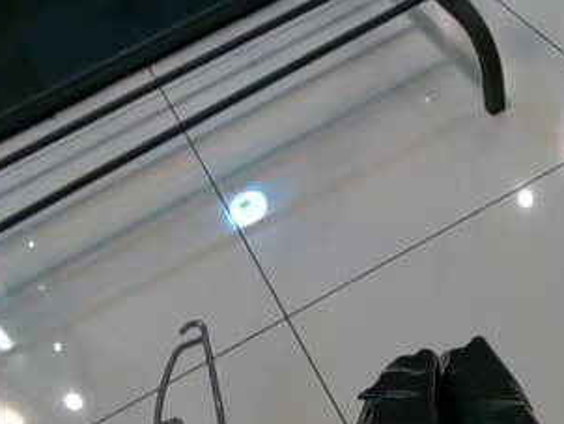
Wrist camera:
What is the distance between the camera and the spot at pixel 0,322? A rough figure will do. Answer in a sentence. From where the picture was taken, the spot at pixel 0,322 is about 107 cm away.
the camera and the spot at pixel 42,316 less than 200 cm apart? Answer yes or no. yes
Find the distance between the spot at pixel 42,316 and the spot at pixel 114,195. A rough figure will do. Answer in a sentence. The segment joining the spot at pixel 42,316 and the spot at pixel 114,195 has a length of 22 cm.
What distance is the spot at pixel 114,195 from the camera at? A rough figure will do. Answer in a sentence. Measured from the camera, the spot at pixel 114,195 is 117 cm away.
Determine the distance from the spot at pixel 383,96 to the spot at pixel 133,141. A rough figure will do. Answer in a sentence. distance from the spot at pixel 383,96 to the spot at pixel 133,141 is roughly 40 cm
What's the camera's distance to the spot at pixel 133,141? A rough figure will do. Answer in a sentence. In this image, the depth of the spot at pixel 133,141 is roughly 124 cm.
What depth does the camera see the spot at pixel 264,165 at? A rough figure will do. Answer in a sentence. Measured from the camera, the spot at pixel 264,165 is 112 cm away.
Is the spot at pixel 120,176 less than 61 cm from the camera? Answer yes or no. no
